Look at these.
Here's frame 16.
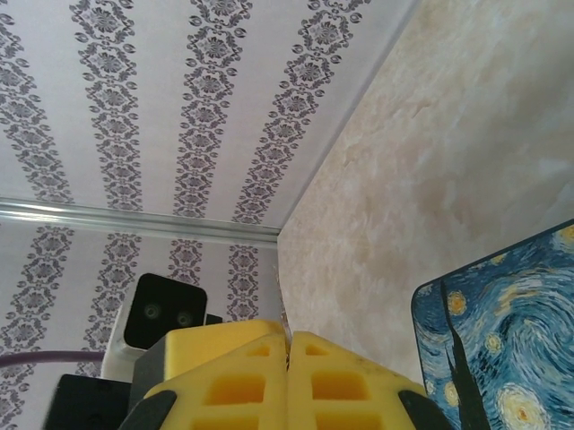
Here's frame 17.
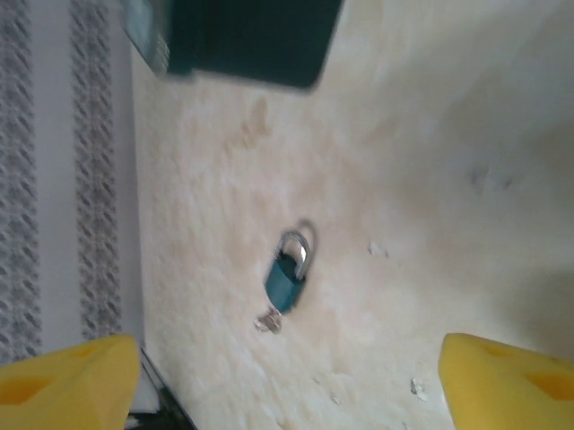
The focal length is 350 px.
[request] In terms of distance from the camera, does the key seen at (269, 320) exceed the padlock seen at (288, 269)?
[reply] Yep
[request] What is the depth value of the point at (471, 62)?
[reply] 4.2 in.
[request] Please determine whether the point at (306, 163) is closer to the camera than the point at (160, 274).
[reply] Yep
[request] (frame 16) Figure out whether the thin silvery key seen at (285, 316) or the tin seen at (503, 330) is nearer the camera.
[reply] The tin, by the look of it.
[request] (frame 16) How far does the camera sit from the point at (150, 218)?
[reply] About 31.2 in from the camera.
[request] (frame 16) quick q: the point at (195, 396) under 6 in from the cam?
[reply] Yep
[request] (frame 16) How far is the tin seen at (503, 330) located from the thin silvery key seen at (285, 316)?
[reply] Close to 21.8 in.
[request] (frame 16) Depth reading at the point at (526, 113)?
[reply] Maybe 9.5 in.
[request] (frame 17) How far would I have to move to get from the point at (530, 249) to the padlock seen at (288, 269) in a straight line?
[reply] approx 4.7 in
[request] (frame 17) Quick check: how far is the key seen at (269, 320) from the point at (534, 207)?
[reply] approx 6.5 in
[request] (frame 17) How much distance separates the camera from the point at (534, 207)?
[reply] Roughly 3.7 in.
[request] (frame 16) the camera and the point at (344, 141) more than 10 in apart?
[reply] Yep
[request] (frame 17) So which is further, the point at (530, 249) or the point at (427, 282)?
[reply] The point at (427, 282) is further away.
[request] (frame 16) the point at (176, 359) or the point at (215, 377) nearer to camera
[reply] That would be the point at (215, 377).
